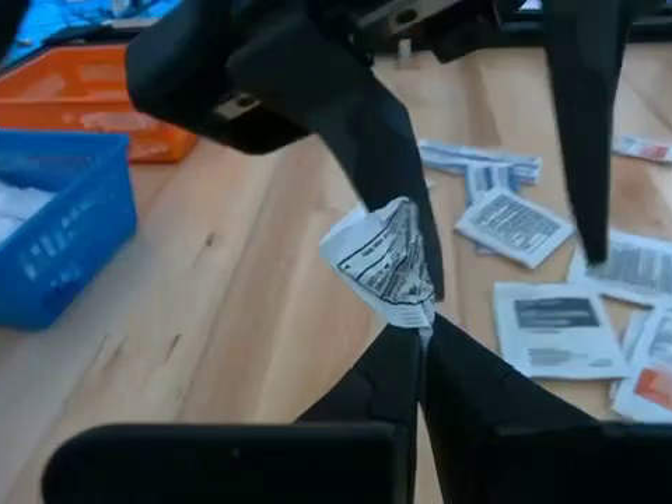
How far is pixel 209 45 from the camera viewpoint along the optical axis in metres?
0.135

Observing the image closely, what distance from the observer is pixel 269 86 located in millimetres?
127

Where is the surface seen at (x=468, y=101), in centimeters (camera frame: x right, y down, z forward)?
(12.0, -13.6, 40.1)

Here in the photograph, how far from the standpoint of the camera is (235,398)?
0.668 ft

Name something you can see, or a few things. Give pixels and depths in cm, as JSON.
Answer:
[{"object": "small white packet", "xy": [382, 262], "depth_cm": 10.5}]

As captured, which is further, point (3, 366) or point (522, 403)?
point (3, 366)

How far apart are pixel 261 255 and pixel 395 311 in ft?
0.596

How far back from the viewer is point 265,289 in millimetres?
252

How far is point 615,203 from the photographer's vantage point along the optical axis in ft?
0.887

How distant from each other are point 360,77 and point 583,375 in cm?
15.3

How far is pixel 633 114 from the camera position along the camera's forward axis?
35.3 cm

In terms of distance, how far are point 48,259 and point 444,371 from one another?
0.229 metres

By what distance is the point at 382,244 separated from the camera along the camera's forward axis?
4.15 inches

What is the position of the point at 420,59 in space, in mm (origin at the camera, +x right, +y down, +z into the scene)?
(93, -210, 488)

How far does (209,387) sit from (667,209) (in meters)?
0.281

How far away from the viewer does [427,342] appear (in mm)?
88

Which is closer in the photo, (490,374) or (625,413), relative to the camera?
(490,374)

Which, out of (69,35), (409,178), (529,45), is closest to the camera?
(409,178)
